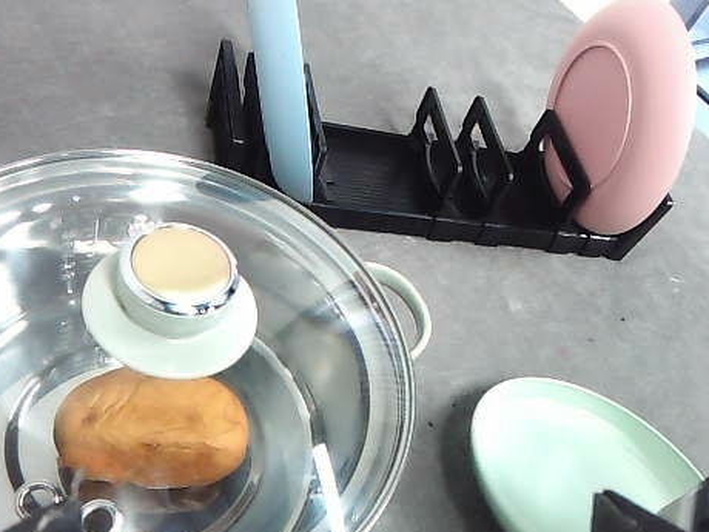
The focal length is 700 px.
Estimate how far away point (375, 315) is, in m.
0.379
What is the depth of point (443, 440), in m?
0.510
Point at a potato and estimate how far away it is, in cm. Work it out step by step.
Position in the image: (130, 426)
Endpoints: (56, 419), (246, 440)
Size in the image = √((246 − 56)² + (440 − 419)²) = 191 px
True size ≈ 9.2 cm
Distance = focal length × true size ÷ size in the image = 700 × 9.2 ÷ 191 = 33.7 cm
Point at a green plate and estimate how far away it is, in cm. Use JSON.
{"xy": [554, 444], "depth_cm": 53.7}
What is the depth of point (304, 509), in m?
0.390
